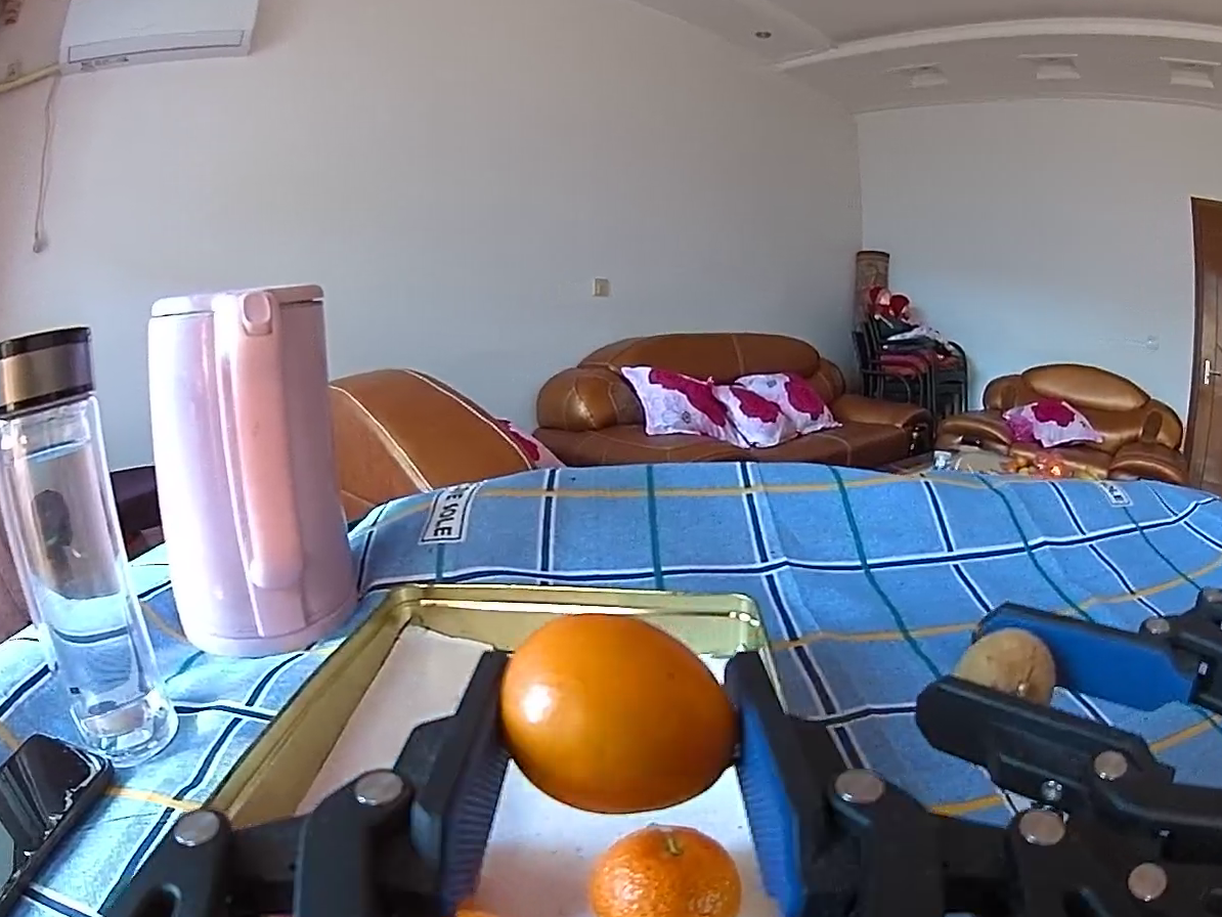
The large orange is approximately 3.9 cm in width.
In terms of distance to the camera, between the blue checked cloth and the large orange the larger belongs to the blue checked cloth.
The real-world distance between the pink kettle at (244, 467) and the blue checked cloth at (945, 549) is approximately 47.9 cm.
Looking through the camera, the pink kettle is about 27.7 cm away.
